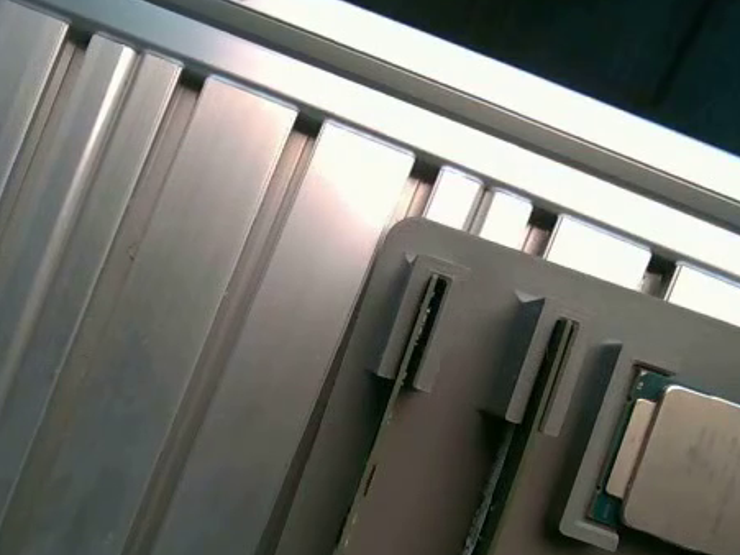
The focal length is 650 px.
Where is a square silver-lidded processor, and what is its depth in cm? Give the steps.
Pixel: (704, 478)
Edge pixels: (681, 545), (730, 402)
Size in the image = √((730 - 681)² + (545 - 402)²) = 151 px
Actual size ≈ 4.2 cm
Distance = focal length · actual size / size in the image = 650 · 4.2 / 151 = 18.1 cm
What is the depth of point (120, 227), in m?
0.206
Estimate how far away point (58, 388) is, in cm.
20.6
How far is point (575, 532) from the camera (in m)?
0.183
